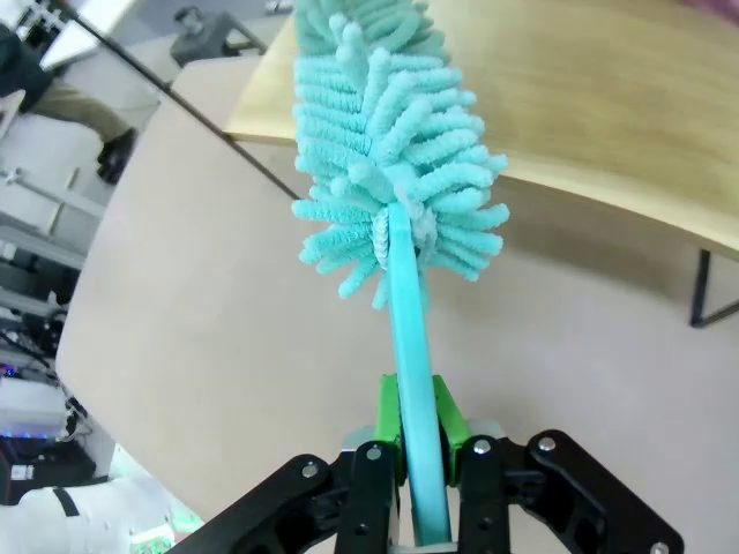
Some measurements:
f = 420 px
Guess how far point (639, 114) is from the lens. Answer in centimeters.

~17.8 cm

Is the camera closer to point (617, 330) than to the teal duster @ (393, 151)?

no

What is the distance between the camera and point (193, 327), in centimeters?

~45.9 cm

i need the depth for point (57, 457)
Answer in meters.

~1.461 m

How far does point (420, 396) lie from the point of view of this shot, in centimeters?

~11.3 cm

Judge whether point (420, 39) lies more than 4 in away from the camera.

yes

